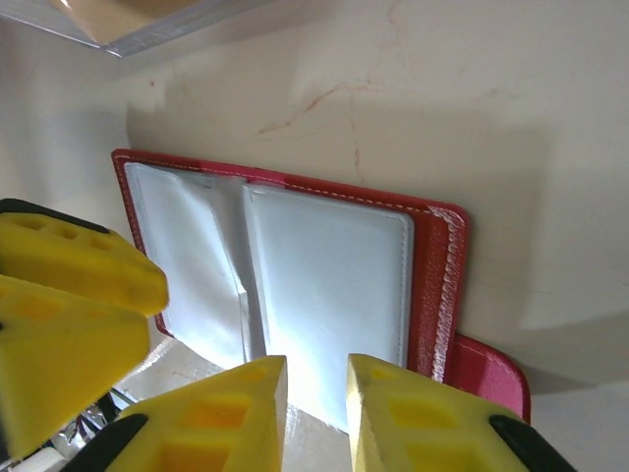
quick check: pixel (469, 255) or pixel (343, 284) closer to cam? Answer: Pixel (469, 255)
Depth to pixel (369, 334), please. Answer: 127 mm
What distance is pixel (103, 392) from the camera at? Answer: 107 mm
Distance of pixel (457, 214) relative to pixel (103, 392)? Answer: 107 mm
